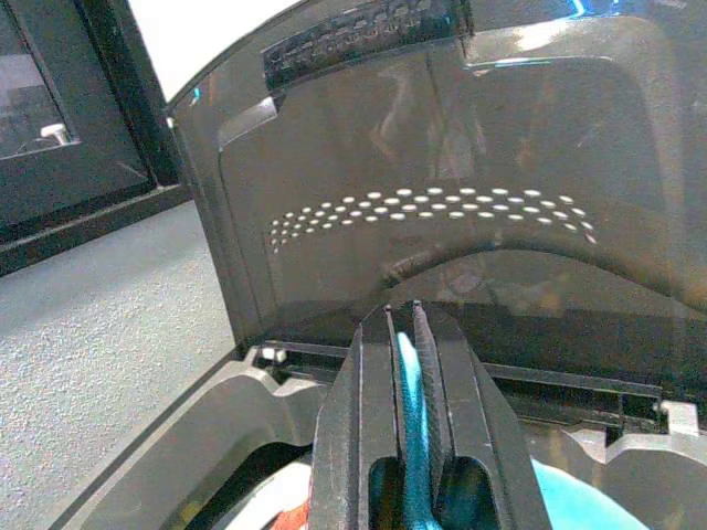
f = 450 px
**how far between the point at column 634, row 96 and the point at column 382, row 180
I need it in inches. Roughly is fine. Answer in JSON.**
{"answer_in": 7}

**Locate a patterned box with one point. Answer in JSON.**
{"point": null}

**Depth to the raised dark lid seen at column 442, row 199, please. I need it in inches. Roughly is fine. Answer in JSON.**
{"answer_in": 13}

